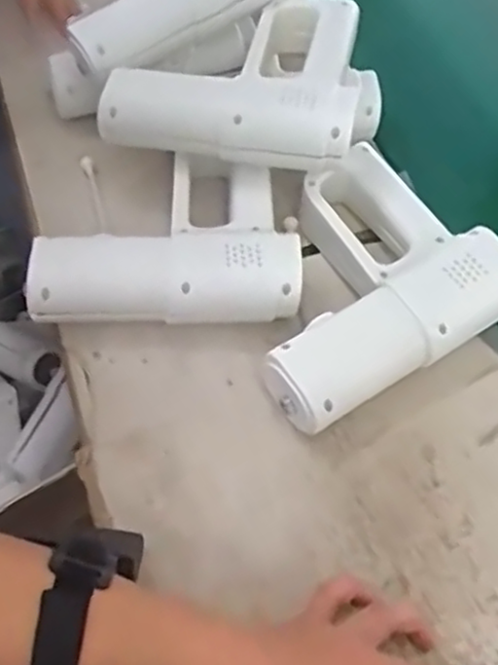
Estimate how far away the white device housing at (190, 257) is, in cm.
56.0
